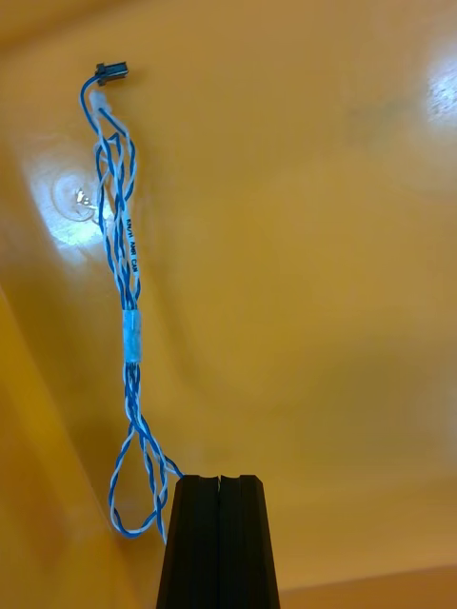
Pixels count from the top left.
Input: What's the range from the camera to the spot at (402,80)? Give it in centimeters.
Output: 12.8
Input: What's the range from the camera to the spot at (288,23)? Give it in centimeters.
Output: 12.6
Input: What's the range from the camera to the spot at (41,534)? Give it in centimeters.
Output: 14.9
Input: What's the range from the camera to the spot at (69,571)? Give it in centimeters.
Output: 15.7
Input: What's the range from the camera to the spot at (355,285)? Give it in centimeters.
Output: 14.6
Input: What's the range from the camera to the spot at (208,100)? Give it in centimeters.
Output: 13.4
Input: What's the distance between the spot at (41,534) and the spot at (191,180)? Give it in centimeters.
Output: 15.2
